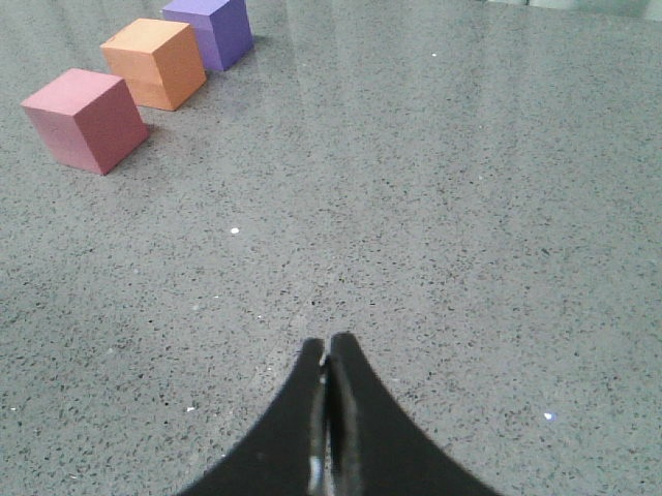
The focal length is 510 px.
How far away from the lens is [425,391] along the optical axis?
0.274 meters

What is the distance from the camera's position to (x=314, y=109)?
0.472 metres

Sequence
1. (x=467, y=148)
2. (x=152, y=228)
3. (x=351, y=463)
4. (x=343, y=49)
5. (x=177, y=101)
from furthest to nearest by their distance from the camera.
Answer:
(x=343, y=49) → (x=177, y=101) → (x=467, y=148) → (x=152, y=228) → (x=351, y=463)

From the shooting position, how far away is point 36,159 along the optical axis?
18.00 inches

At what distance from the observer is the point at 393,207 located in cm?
37.4

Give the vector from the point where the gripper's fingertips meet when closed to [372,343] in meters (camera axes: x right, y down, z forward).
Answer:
(0.023, 0.031, 0.180)

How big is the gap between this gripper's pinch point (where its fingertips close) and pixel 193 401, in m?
0.192

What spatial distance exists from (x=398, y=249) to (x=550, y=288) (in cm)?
9.6

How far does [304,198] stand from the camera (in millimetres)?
389

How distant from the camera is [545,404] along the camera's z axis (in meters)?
0.264

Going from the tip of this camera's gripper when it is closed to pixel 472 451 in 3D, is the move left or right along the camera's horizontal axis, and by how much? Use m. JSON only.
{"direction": "right", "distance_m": 0.068}

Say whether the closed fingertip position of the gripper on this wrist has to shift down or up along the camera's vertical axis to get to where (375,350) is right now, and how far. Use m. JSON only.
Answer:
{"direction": "down", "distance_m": 0.034}

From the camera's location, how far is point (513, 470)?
0.799 ft

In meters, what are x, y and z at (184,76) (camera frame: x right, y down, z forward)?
(-0.138, -0.154, 0.494)

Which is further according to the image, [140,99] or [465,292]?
[140,99]

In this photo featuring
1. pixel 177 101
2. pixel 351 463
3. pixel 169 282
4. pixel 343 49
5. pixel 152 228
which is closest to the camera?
pixel 351 463

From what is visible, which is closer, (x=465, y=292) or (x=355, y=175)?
(x=465, y=292)

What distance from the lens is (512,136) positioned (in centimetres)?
41.7

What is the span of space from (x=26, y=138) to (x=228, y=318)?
1.014 ft

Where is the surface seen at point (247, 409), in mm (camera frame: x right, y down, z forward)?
(-43, 94, 276)

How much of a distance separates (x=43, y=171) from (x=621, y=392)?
455 millimetres

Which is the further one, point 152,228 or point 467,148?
point 467,148

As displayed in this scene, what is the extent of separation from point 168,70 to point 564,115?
0.352 m

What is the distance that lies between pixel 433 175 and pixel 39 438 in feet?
1.007

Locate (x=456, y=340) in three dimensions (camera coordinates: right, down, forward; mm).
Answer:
(74, 60, 293)

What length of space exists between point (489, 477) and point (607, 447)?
0.060 meters

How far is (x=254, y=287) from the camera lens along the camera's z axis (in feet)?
1.094
